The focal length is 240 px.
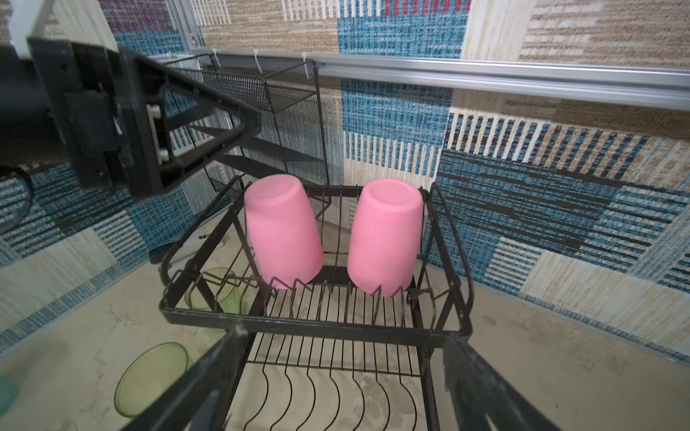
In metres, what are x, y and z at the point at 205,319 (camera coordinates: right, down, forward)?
(-0.118, 0.085, 0.210)

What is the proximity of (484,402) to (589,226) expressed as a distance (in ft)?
1.608

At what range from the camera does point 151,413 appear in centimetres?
6.1

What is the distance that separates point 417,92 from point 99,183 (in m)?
0.438

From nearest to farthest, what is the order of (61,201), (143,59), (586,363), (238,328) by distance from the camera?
(143,59) → (238,328) → (586,363) → (61,201)

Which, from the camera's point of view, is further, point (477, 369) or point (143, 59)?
point (143, 59)

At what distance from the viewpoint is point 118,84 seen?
0.398 ft

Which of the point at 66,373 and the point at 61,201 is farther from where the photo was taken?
the point at 61,201

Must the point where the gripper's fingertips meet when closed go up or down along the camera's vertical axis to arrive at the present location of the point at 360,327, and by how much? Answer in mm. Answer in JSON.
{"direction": "down", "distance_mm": 37}

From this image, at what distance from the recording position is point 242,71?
0.539 m

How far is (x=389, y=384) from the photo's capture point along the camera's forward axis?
368mm

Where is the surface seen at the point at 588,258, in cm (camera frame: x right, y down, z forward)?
(42.6, 7.2, 41.6)

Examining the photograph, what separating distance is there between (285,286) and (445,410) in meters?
0.296

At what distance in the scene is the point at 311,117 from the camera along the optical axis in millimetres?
568

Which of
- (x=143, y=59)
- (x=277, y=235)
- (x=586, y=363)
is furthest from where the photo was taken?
(x=586, y=363)

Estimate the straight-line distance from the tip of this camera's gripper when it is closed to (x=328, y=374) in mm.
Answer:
344

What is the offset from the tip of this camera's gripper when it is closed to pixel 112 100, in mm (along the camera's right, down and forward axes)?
(-114, -103, 24)

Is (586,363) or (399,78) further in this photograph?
(586,363)

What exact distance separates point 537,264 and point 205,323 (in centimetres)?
55.8

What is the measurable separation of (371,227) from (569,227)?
0.395 metres

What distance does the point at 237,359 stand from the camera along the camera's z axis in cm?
9.1

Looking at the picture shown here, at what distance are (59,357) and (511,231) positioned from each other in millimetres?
853

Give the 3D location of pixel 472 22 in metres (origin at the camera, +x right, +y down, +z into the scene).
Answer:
(0.184, -0.249, 0.339)

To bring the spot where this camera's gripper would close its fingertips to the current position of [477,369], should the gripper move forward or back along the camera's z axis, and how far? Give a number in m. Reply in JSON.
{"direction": "back", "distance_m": 0.020}

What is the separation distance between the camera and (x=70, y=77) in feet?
0.354

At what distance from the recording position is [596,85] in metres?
0.259

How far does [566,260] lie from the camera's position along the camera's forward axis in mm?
436
